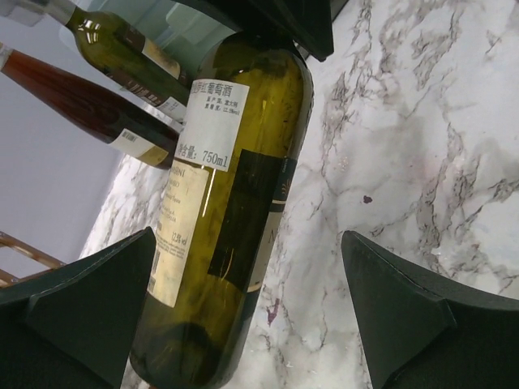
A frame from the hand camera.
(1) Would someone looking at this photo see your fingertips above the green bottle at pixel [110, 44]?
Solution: no
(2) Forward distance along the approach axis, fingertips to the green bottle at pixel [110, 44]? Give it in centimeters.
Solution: 32.2
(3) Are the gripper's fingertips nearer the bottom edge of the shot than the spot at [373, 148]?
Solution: yes
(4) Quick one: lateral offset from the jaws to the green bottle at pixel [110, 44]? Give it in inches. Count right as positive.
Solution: -7.3
